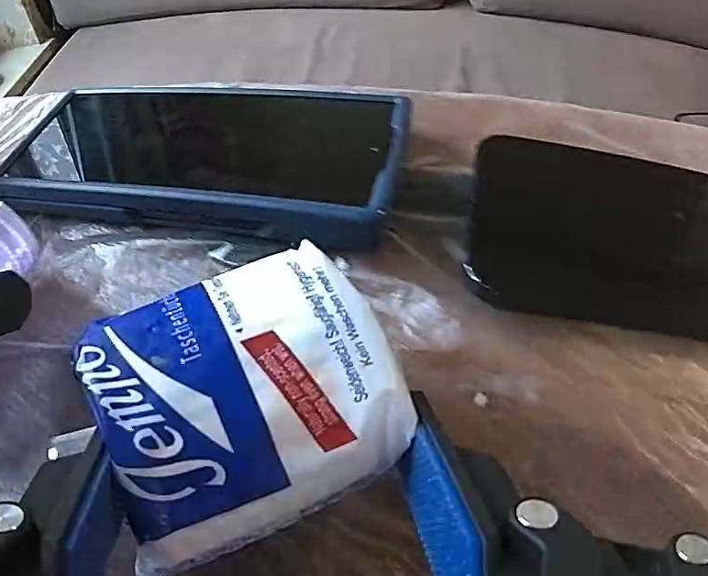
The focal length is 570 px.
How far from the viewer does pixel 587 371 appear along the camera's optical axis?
146 millimetres

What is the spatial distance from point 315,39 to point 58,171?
0.931 metres

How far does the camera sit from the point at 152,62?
1005 millimetres

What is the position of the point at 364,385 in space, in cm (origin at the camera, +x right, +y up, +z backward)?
(0.2, -1.8, -10.5)

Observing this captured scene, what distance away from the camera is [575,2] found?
971 mm

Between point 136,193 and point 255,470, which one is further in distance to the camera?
point 136,193

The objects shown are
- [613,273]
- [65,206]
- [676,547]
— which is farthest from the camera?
[65,206]

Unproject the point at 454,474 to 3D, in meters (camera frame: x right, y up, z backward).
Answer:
(0.018, -0.031, -0.091)

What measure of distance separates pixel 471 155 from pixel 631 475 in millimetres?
120

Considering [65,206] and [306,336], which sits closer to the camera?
[306,336]

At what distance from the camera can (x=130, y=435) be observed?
0.092 m

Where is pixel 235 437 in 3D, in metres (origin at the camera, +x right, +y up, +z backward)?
(-0.020, -0.026, -0.096)

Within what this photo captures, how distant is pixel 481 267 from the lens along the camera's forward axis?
0.525 ft

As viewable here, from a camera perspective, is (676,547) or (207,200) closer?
(676,547)

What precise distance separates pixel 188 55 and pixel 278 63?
0.197 meters

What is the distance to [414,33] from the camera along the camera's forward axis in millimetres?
1009

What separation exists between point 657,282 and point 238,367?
0.420 feet

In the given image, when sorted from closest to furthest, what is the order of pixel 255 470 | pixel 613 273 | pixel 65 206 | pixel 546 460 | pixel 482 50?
pixel 255 470, pixel 546 460, pixel 613 273, pixel 65 206, pixel 482 50

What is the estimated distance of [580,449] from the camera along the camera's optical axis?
13.4cm

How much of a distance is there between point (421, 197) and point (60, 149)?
13.7cm

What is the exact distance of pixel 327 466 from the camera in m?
0.100

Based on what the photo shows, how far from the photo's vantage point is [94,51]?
1064 millimetres

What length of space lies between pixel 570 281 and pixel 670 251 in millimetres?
41
